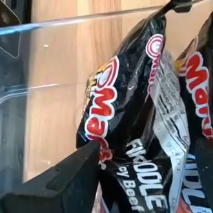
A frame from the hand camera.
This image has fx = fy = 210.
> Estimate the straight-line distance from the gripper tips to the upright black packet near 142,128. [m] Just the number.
0.017
